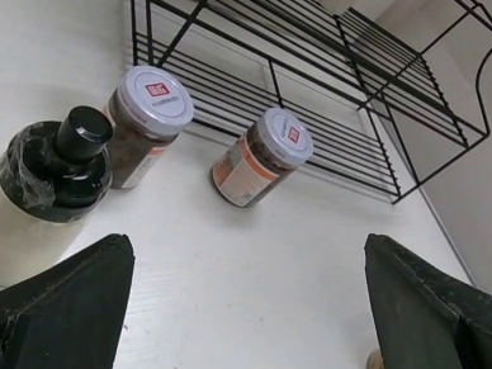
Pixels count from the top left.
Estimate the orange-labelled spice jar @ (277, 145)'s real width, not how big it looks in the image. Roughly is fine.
6 centimeters
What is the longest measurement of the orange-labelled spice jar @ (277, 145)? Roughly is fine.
11 centimeters
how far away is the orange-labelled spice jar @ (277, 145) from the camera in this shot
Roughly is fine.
45 centimeters
